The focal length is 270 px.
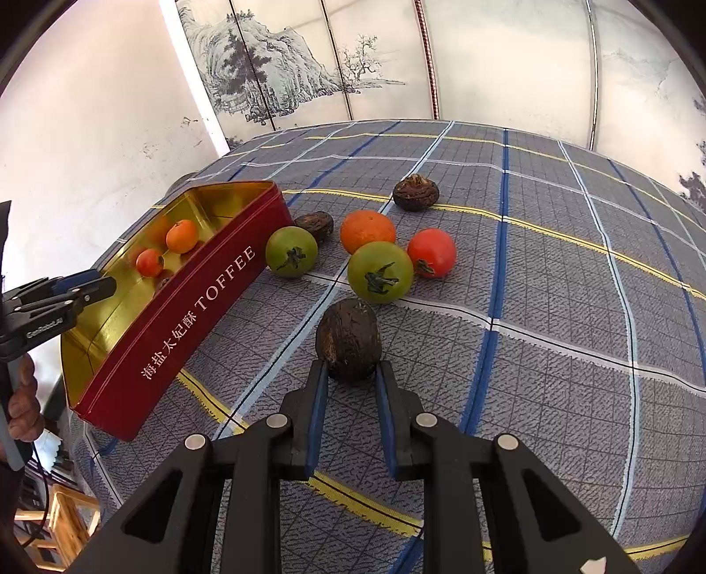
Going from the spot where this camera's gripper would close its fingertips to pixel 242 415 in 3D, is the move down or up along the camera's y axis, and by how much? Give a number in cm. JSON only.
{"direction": "down", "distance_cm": 2.5}

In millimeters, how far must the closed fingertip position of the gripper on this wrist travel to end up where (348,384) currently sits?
7

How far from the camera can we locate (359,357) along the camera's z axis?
0.110m

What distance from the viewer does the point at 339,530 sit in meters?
0.084

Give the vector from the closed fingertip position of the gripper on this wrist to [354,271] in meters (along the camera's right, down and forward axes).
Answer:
(0.001, -0.052, 0.019)

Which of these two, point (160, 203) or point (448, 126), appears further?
point (160, 203)

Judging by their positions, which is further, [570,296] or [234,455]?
[570,296]

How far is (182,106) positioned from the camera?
3.801 feet

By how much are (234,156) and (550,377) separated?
26.65 inches

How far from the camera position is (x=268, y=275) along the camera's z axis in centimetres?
20.2

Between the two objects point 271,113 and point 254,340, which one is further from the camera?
point 271,113

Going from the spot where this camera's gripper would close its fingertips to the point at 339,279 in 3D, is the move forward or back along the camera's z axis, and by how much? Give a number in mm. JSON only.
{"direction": "forward", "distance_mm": 53}

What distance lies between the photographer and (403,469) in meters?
0.061

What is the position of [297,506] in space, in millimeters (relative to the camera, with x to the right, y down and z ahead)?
(-24, 91, 93)

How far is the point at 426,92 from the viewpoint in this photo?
64.7 centimetres

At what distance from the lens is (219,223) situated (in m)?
0.285

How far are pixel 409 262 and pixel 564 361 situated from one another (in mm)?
105

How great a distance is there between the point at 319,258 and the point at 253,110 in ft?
4.981

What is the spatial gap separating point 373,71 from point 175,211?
90.5 centimetres

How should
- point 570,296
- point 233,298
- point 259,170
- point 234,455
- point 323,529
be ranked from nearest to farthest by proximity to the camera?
point 234,455, point 323,529, point 570,296, point 233,298, point 259,170

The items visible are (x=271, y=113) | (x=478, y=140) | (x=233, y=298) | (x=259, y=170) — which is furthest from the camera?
(x=271, y=113)

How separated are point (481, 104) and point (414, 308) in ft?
2.585

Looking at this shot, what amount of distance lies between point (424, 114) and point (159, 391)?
0.954 metres

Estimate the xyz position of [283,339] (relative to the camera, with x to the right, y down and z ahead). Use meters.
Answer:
(-0.040, 0.023, 0.157)

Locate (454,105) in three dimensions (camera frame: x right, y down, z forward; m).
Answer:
(0.310, -0.585, 0.620)

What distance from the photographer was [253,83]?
1031mm

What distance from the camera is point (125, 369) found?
120 millimetres
